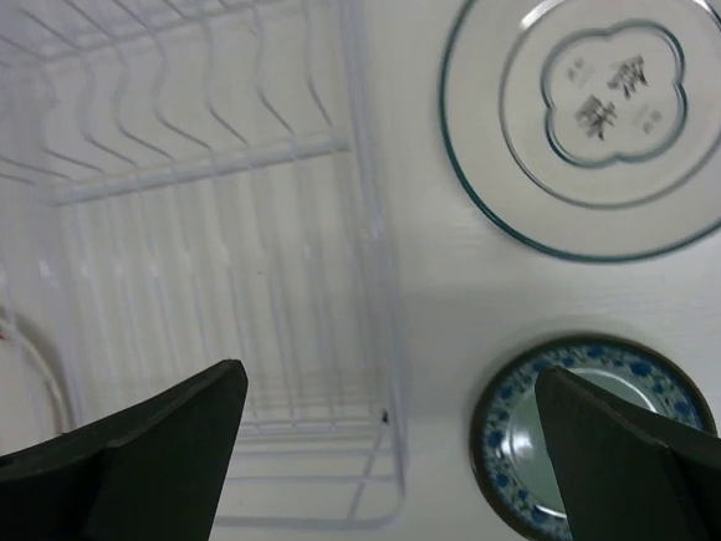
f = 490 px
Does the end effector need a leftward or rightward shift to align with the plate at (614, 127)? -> Right
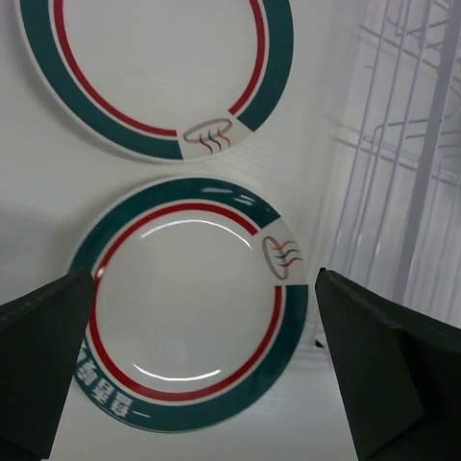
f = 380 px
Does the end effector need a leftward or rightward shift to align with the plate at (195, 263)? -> Left
